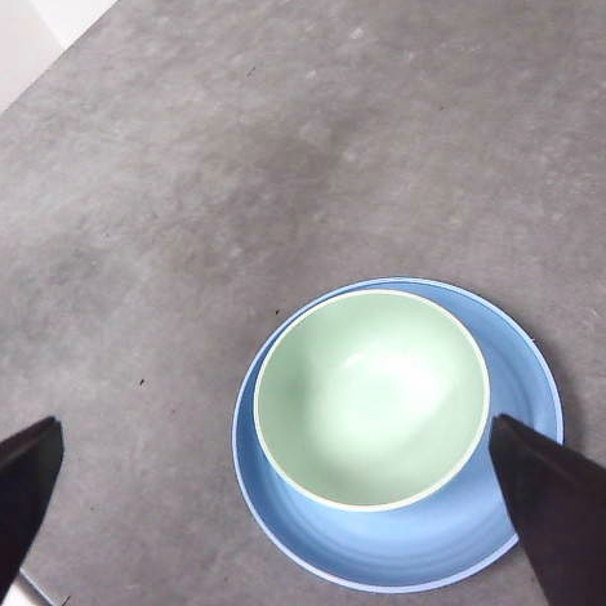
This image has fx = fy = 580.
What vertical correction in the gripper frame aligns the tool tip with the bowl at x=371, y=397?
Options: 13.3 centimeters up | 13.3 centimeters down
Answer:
13.3 centimeters down
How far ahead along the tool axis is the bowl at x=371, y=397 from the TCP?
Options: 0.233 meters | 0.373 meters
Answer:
0.233 meters
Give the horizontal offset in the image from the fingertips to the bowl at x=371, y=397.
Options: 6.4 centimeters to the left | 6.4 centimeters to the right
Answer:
6.4 centimeters to the right
